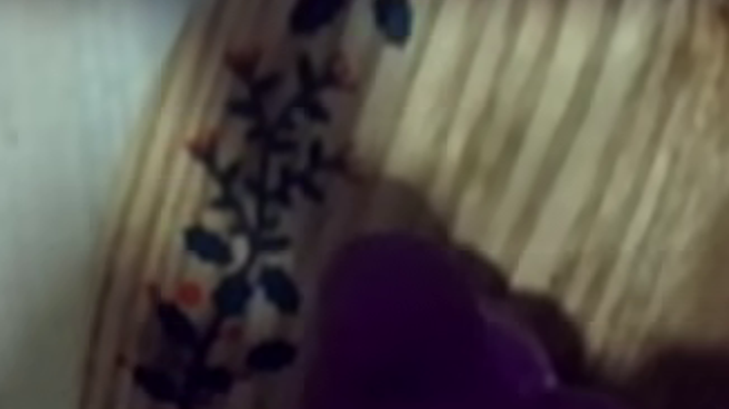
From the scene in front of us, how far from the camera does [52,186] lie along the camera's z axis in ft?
0.482

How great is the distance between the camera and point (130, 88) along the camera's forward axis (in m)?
0.138

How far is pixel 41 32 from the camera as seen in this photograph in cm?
14.0

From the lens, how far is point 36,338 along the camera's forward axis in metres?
0.157

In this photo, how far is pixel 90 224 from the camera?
146mm

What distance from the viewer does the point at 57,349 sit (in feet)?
0.512

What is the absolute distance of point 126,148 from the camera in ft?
0.460

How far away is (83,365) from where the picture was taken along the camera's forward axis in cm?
15.2

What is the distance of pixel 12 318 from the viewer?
0.515ft
